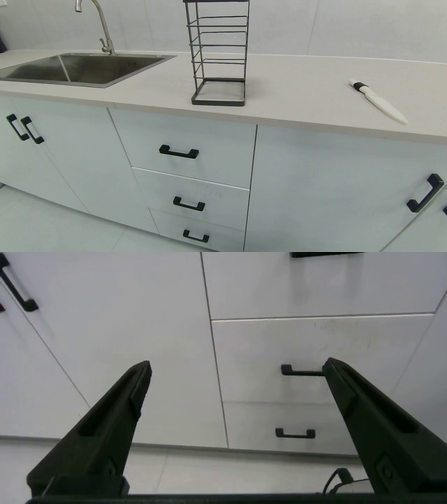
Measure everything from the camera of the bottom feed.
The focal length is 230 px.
### Please verify whether the lens is less than 200 millimetres from the drawers @ (314, 343).
no

### Need the closer of the surface at (283, 313) and the surface at (263, 432) to the camera.
the surface at (283, 313)

### Let me know the depth of the surface at (122, 286). Use millimetres.
385 millimetres

### From the camera, how far is the surface at (215, 398) in millimetres?
531 millimetres

### the camera and the surface at (345, 355) more than 200 millimetres apart?
yes

